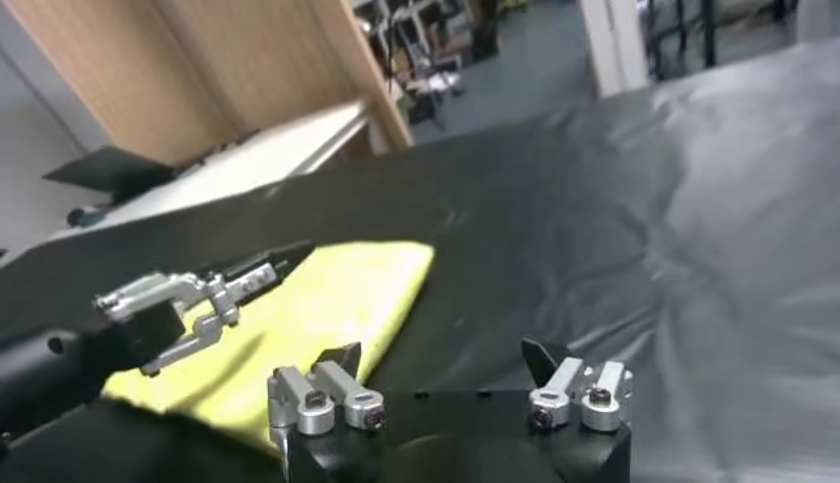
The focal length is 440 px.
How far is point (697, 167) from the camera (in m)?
0.369
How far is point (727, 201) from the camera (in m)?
0.321
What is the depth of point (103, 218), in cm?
141.1
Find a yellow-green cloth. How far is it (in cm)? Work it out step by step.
Position in the image: (339, 303)
Edge pixels: (188, 414), (429, 263)
Size in the image = sqrt((429 - 188)^2 + (414 - 263)^2) = 284 px
Physical size ≈ 22.7 cm
Distance from the camera = focal length * physical size / size in the image = 440 * 22.7 / 284 = 35.2 cm
